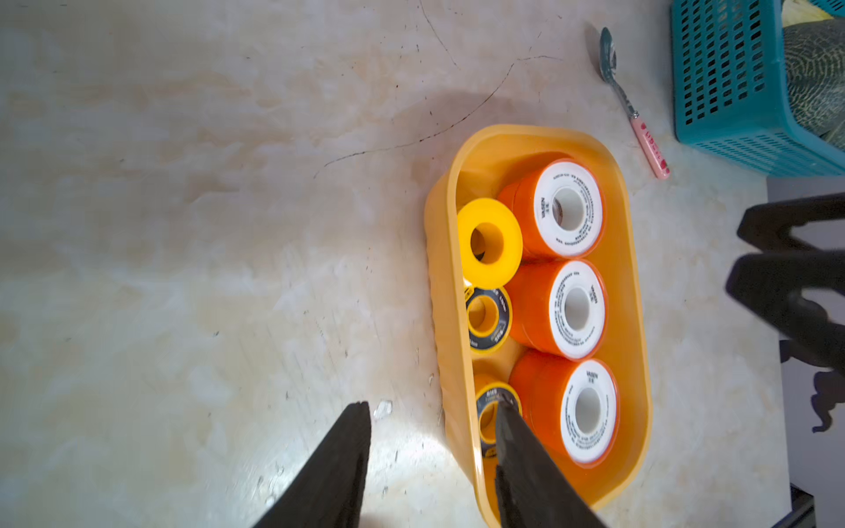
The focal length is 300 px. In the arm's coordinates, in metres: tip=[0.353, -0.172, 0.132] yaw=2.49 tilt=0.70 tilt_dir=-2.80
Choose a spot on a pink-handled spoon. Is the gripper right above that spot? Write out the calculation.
Pink-handled spoon: pixel (633, 109)
Spot straight below the gripper: (354, 350)
Offset right in the image ≈ 0.309 m
Offset up in the image ≈ 0.228 m
Image right, in the arm's axes = (cos(yaw), sin(yaw)) = (cos(2.49), sin(2.49)) = (-0.795, 0.606)
Image up, in the arm's axes = (-sin(yaw), cos(yaw)) = (-0.606, -0.795)
Move = offset right * image right + offset up * image up = 0.309 * (-0.795, 0.606) + 0.228 * (-0.606, -0.795) = (-0.384, 0.006) m
Goal = tip + move = (0.353, -0.172) + (-0.384, 0.006) = (-0.031, -0.166) m
Length of the move = sqrt((-0.384)^2 + 0.006^2) = 0.384 m
Lined up (within 0.02 m)? 0.384 >= 0.02, so no
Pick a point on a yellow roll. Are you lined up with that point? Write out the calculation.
Yellow roll: pixel (489, 242)
Spot straight below the gripper: (354, 350)
Offset right in the image ≈ 0.087 m
Offset up in the image ≈ 0.070 m
Image right, in the arm's axes = (cos(yaw), sin(yaw)) = (cos(2.49), sin(2.49)) = (-0.795, 0.606)
Image up, in the arm's axes = (-sin(yaw), cos(yaw)) = (-0.606, -0.795)
Move = offset right * image right + offset up * image up = 0.087 * (-0.795, 0.606) + 0.070 * (-0.606, -0.795) = (-0.112, -0.003) m
Goal = tip + move = (0.353, -0.172) + (-0.112, -0.003) = (0.241, -0.175) m
Length of the move = sqrt((-0.112)^2 + (-0.003)^2) = 0.112 m
Lined up (within 0.02 m)? 0.112 >= 0.02, so no
